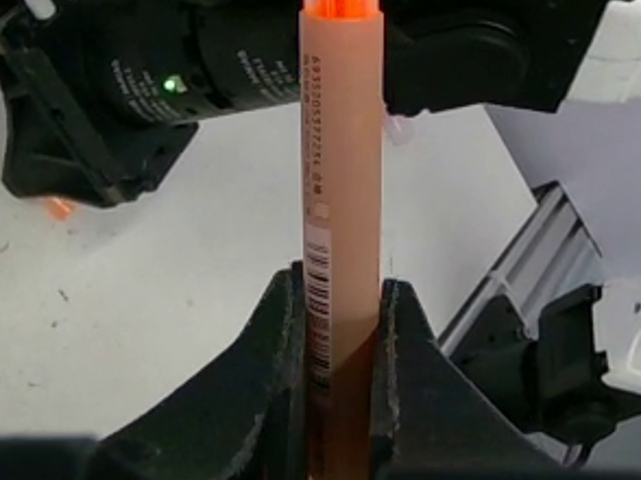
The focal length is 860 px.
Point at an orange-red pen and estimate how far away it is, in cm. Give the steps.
Pixel: (341, 79)
Edges: (301, 147), (379, 146)
Span in pixels = √((379 - 301)² + (147 - 146)²) = 78 px
Real span ≈ 1.0 cm
Distance from the camera = focal length · real span / span in pixels = 860 · 1.0 / 78 = 11.0 cm
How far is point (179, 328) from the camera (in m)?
0.467
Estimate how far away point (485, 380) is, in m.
0.592
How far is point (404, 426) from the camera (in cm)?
8.5
